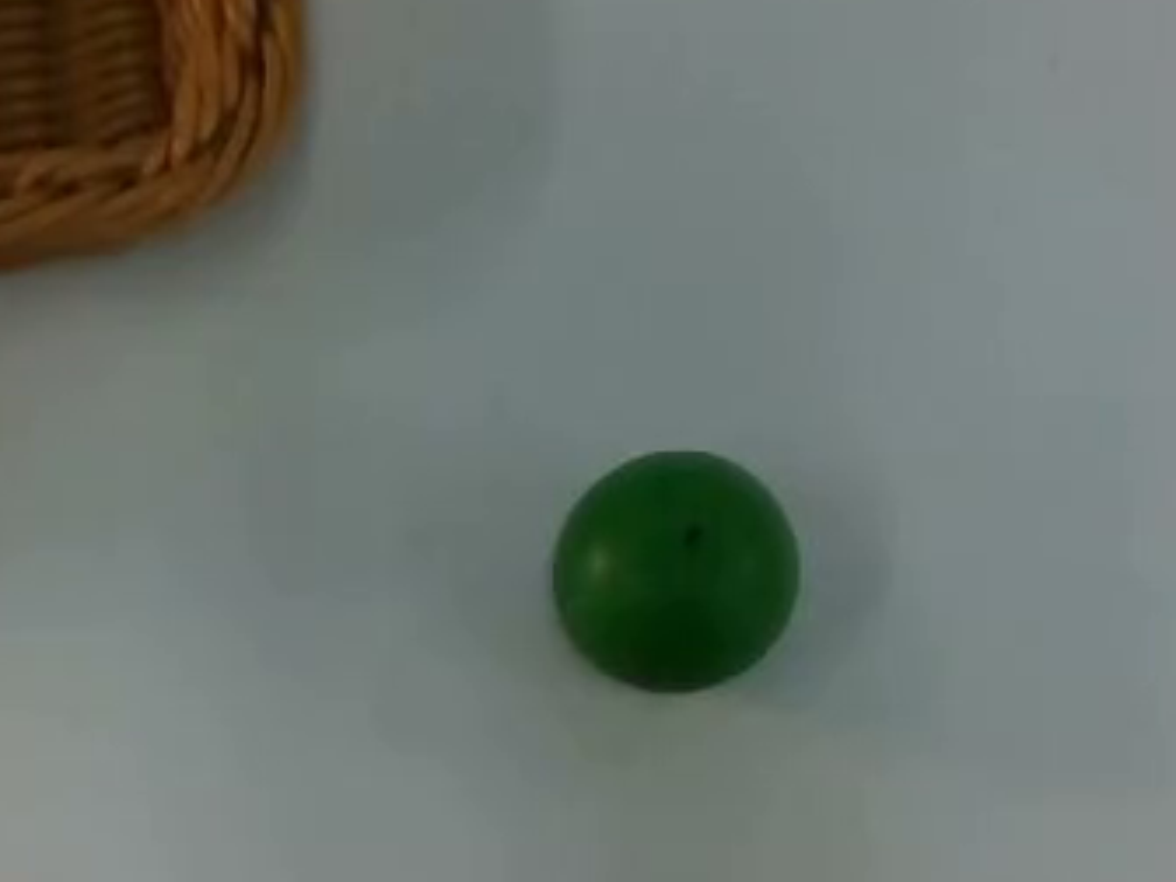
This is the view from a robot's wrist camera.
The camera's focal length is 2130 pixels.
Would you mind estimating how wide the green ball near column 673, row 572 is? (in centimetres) 4.4
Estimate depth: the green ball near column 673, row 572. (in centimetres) 37.4
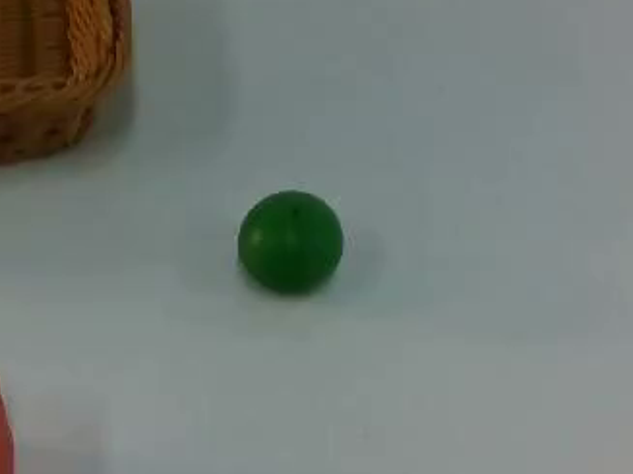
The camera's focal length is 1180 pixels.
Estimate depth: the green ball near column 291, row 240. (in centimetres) 48.3
